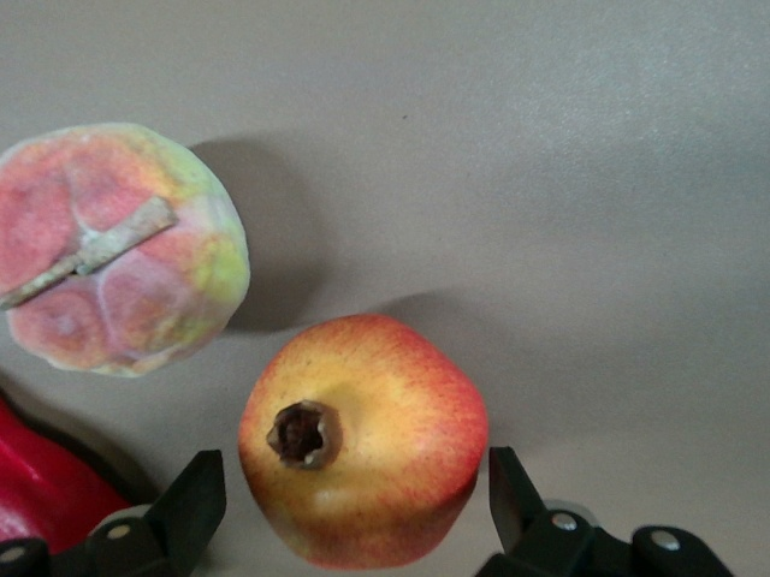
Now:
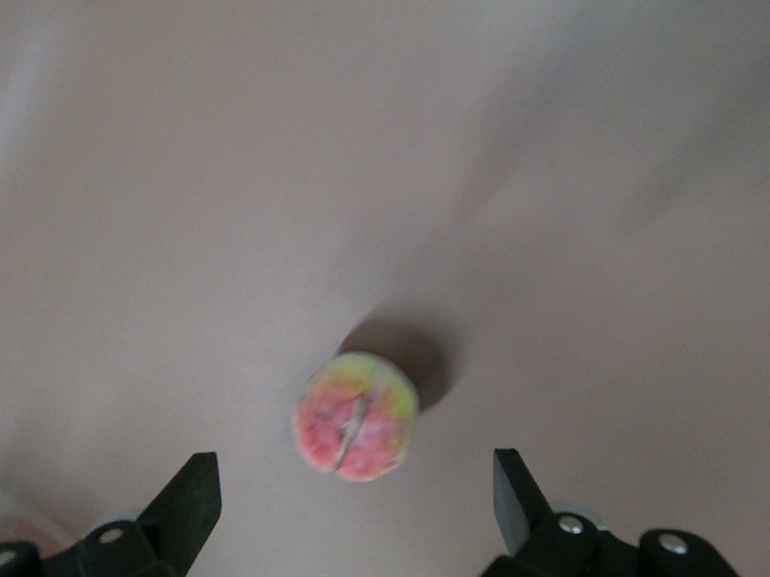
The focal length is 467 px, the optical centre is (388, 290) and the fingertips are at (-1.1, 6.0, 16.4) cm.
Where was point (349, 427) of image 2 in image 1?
[99, 243]
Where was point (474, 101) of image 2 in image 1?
out of view
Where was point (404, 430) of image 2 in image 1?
[193, 320]
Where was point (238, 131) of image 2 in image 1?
out of view
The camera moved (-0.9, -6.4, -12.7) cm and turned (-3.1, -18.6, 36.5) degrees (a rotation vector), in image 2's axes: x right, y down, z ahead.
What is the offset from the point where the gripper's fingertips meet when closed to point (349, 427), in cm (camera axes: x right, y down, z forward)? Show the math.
In image 1: (99, 243)
Lens distortion: small
Corrected for the turn = (99, 243) rotated by (3.1, 18.6, -36.5) degrees = (288, 341)
Shift in y = 341 − 427 = -86 px
Pixels from centre = 341 − 290 = 51 px
Depth = (focal length × move down − pixels from centre × move ahead) ÷ shift = (467 × (-6.4) − 51 × (-12.7)) ÷ (-86) = (-2988.8 − (-647.7)) ÷ (-86) = -2341.1 ÷ (-86) = 27.2 cm
Right of the camera = (x − centre x) × depth ÷ focal length = (349 − 388) × 27.2 ÷ 467 = -2.3 cm
Down from the camera = (y − centre y) × depth ÷ focal length = (427 − 290) × 27.2 ÷ 467 = 8.0 cm
Offset = (right, down, depth) − fingertips = (-2.3, 8.0, 27.2) − (-1.1, 6.0, 16.4) = (-1.2, 2.0, 10.8) cm
Would closing now pinch that exact spot? no
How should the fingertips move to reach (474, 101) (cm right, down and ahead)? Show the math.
In image 1: out of view, so can't triangulate
Depth ≈ 25.3 cm
Right of the camera = (x − centre x) × depth ÷ focal length = (474 − 388) × 25.3 ÷ 467 = 4.7 cm
Down from the camera = (y − centre y) × depth ÷ focal length = (101 − 290) × 25.3 ÷ 467 = -10.2 cm
Offset = (right, down, depth) − fingertips = (4.7, -10.2, 25.3) − (-1.1, 6.0, 16.4) = (5.8, -16.2, 8.9) cm
Would closing now pinch that exact spot? no
